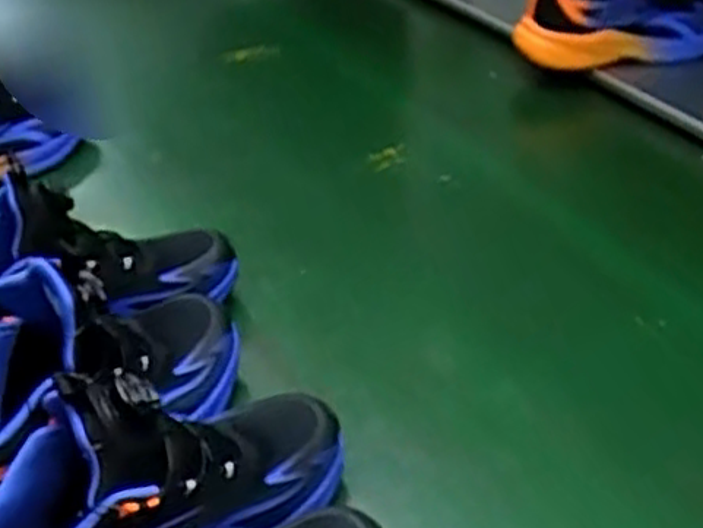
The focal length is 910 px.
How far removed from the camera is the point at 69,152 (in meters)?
0.91

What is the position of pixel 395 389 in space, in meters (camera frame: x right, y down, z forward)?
(0.030, 0.088, 0.644)

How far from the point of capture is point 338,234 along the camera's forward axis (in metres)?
0.84

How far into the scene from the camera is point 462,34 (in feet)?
4.79

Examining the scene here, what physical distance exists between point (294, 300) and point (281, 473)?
0.25 meters

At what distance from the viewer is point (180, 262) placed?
0.68 meters

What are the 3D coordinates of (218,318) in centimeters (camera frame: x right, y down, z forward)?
(-9.2, 3.7, 62.9)

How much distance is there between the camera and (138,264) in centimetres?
63.4

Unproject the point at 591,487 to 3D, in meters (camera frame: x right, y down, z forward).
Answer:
(0.143, 0.134, 0.562)

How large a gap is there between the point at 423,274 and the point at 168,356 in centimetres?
26.1

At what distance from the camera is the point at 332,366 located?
26.23 inches

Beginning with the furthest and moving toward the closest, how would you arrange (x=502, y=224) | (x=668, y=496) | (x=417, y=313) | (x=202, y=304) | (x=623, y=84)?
(x=623, y=84)
(x=502, y=224)
(x=417, y=313)
(x=202, y=304)
(x=668, y=496)

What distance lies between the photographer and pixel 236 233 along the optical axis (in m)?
0.81

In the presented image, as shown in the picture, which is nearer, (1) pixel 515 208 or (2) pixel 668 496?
(2) pixel 668 496

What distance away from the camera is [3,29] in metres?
1.39

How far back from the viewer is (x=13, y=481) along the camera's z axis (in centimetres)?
46.0

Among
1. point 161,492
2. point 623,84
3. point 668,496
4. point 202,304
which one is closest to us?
point 161,492

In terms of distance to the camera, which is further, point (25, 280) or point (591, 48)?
point (591, 48)

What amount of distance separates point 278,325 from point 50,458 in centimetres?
27.6

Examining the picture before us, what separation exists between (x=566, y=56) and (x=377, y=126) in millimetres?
583

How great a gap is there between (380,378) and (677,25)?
62.0cm

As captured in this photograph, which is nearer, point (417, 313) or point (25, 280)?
point (25, 280)

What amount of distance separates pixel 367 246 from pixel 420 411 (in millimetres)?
231
